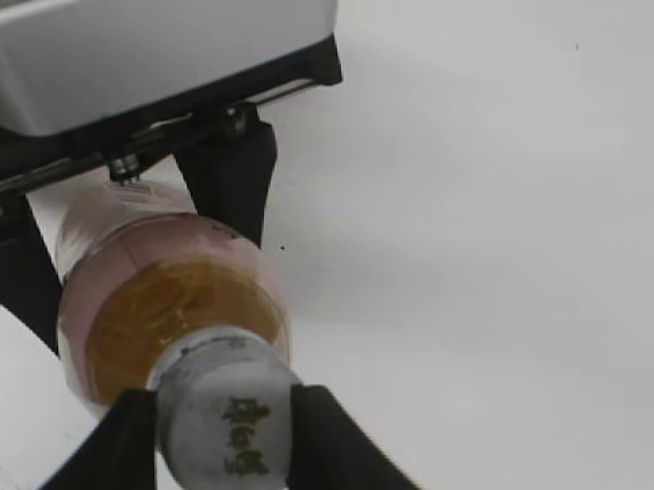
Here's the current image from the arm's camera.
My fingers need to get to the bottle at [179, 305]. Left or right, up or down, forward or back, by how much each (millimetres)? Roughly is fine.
Left by 10 millimeters, up by 14 millimeters and forward by 27 millimeters.
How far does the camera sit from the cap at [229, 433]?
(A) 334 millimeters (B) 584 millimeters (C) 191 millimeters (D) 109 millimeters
(D) 109 millimeters
